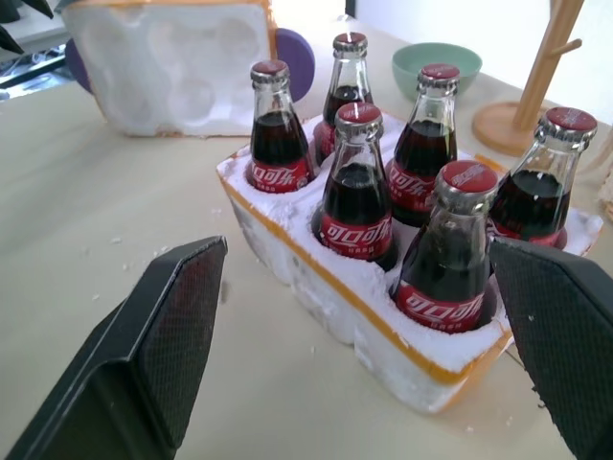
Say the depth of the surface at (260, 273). 37.2 centimeters
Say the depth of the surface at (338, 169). 23.2 centimeters
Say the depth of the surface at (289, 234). 26.4 centimeters
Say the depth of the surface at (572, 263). 7.5 centimeters
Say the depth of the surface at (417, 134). 26.6 centimeters
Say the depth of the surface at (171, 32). 44.4 centimeters
